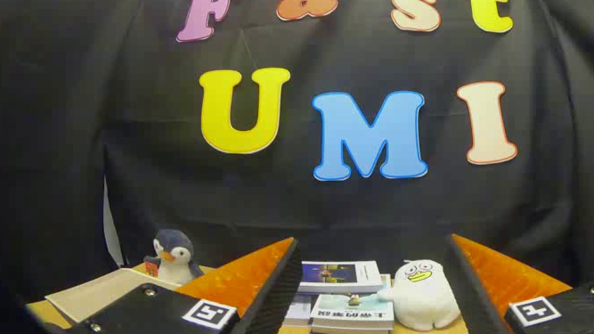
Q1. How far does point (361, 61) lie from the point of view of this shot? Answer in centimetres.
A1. 87.3 cm

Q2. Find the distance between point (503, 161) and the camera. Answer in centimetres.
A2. 74.4 cm

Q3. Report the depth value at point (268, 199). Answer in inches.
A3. 38.0 in

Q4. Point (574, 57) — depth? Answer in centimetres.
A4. 57.9 cm

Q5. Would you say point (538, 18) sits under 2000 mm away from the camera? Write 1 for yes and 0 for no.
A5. 1

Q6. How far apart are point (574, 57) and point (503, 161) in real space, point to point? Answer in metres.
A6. 0.520 m

